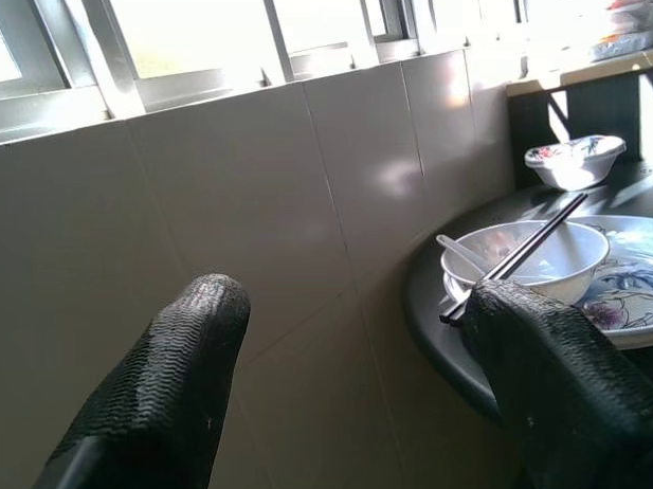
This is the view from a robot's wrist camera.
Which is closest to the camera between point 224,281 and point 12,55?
Point 224,281

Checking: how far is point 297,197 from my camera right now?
0.445 m

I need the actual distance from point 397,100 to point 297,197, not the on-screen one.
0.230 m

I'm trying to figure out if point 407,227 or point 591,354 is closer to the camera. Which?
Point 591,354

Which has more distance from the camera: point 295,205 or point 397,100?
Point 397,100

